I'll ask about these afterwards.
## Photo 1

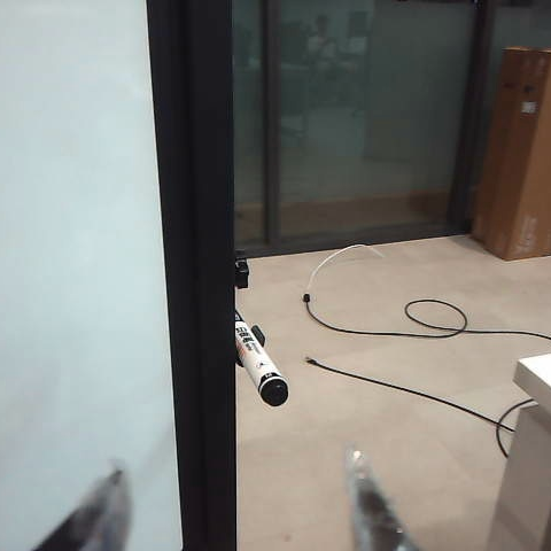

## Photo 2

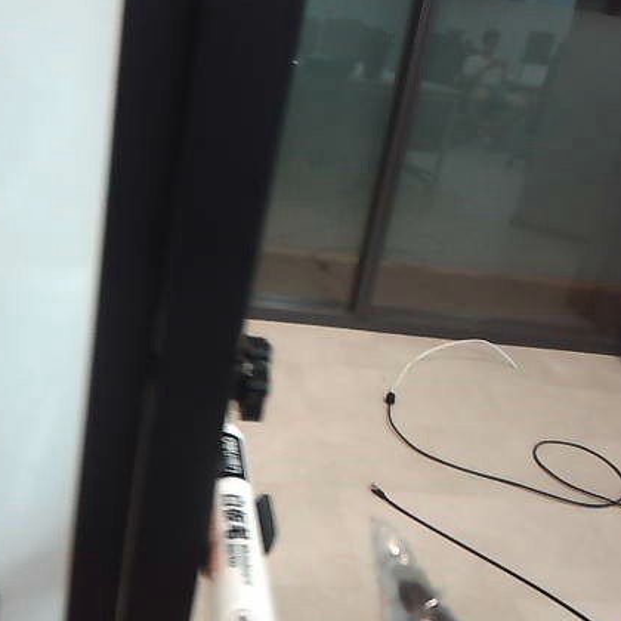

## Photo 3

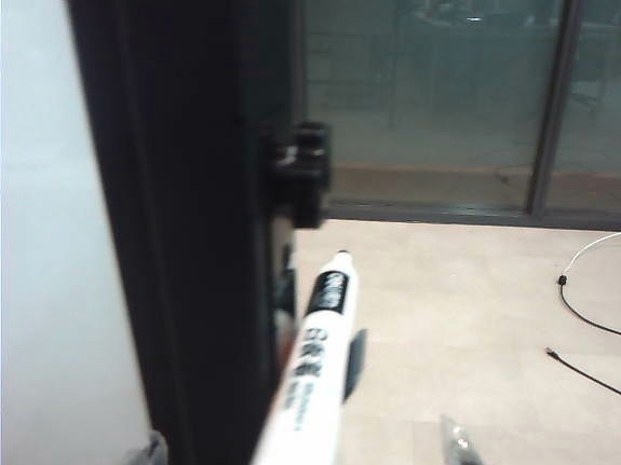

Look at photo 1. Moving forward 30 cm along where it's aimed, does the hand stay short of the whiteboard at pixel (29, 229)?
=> No
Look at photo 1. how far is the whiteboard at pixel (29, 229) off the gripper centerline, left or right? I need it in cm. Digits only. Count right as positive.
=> -12.2
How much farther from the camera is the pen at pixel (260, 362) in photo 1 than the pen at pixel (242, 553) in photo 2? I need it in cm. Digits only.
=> 11.1
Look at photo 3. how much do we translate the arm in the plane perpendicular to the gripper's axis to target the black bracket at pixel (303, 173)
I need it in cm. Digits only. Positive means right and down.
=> [-0.2, -4.4]
